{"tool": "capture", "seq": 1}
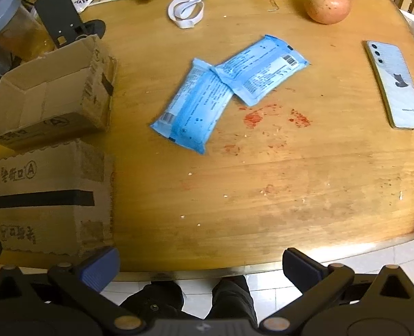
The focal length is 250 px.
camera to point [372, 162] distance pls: 30.1 centimetres
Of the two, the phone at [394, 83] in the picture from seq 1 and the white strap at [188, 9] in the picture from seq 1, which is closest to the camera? the phone
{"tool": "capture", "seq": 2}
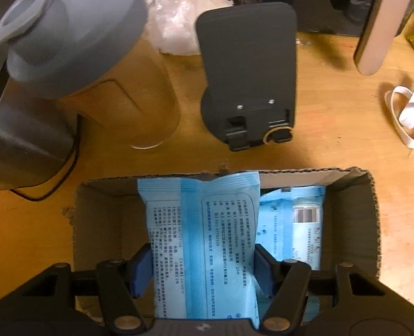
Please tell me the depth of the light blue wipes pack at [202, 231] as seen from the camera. 11.9 centimetres
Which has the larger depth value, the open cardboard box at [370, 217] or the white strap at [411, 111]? the white strap
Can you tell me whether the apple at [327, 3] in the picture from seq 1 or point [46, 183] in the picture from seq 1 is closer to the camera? point [46, 183] in the picture from seq 1
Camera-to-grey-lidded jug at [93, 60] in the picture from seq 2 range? 11.1 centimetres
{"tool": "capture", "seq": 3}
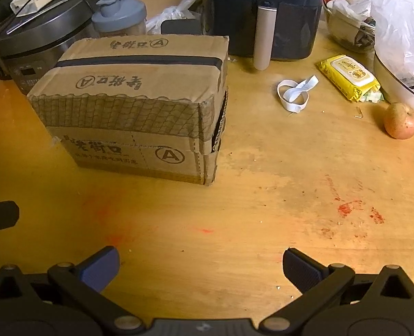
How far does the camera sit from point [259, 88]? 49.0 centimetres
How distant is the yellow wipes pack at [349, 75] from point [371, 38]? 18.4 centimetres
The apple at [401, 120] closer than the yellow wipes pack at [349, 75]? yes
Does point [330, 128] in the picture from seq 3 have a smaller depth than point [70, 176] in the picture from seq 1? no
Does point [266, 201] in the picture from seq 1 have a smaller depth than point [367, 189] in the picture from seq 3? yes
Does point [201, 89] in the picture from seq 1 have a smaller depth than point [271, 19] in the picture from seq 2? no
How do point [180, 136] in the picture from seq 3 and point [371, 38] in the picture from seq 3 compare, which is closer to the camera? point [180, 136] in the picture from seq 3
